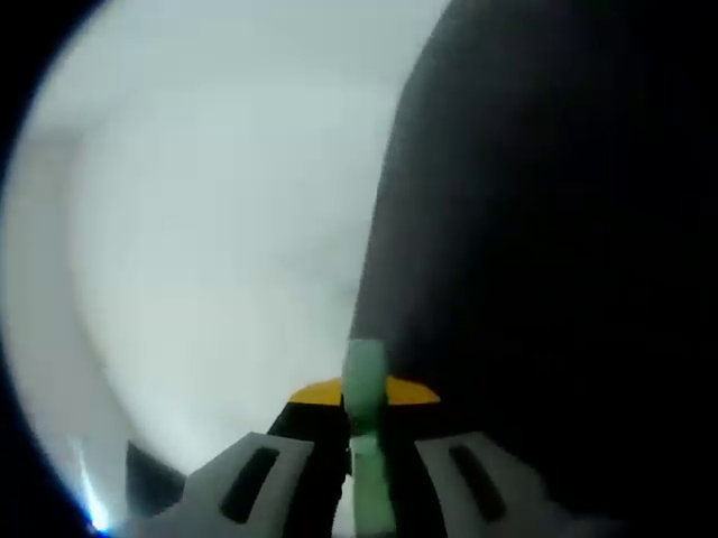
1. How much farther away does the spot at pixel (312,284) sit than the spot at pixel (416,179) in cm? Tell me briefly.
Roughly 42.4 centimeters farther from the camera.
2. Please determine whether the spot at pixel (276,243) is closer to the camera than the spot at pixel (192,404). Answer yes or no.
Yes.
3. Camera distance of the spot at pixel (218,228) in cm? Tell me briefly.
Close to 57.4 centimeters.
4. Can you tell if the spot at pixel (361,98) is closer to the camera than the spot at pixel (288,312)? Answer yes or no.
Yes.
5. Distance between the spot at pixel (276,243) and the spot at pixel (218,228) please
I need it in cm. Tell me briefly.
About 18.5 centimeters apart.
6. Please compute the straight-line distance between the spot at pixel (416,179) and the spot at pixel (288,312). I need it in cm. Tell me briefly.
About 56.0 centimeters, straight-line.
